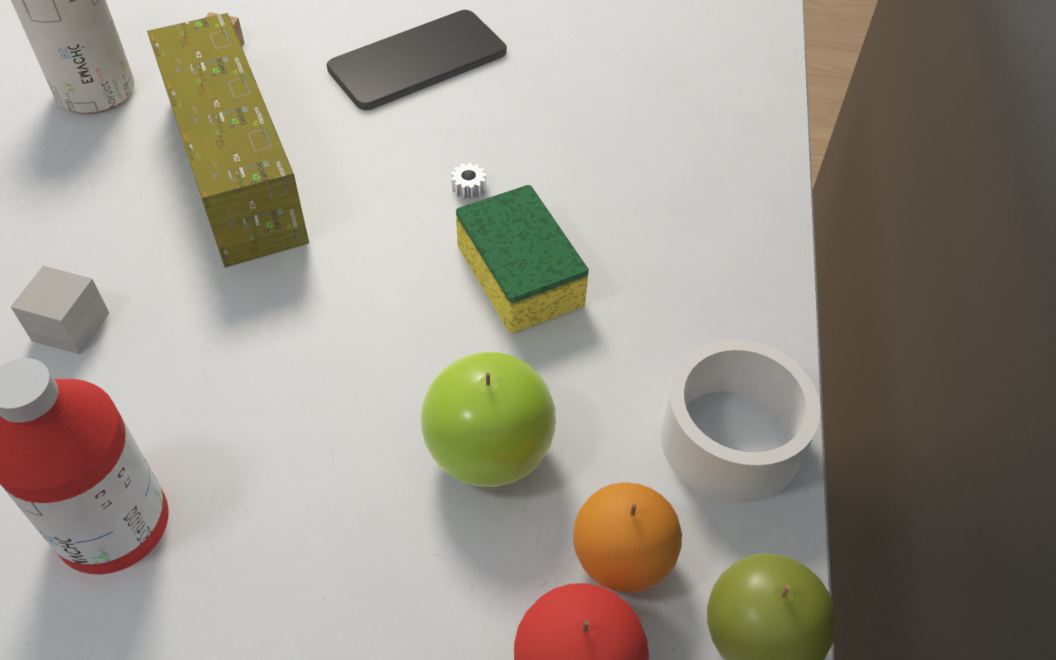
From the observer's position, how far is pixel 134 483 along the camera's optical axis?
56.8cm

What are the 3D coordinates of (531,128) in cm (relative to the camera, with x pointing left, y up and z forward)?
(-0.3, 16.9, 84.7)

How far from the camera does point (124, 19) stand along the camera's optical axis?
923mm

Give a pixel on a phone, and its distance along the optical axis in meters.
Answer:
(415, 58), 0.885 meters

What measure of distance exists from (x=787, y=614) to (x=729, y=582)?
1.38 inches

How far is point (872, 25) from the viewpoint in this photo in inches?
43.71

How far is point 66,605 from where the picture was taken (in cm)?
58.9

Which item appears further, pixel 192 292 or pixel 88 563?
pixel 192 292

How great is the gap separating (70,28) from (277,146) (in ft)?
0.681

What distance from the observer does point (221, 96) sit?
752 millimetres

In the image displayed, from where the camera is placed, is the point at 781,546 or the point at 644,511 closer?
the point at 644,511

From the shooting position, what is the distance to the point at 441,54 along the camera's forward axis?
890 millimetres

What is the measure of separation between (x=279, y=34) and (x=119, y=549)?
51.4 centimetres

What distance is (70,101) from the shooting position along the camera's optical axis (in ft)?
2.725

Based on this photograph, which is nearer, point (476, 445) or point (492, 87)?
point (476, 445)

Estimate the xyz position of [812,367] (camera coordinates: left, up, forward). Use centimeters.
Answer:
(-19.8, -2.6, 70.4)

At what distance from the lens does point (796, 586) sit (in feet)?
1.770

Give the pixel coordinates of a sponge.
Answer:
(521, 258)

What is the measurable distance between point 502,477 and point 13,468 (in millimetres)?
262
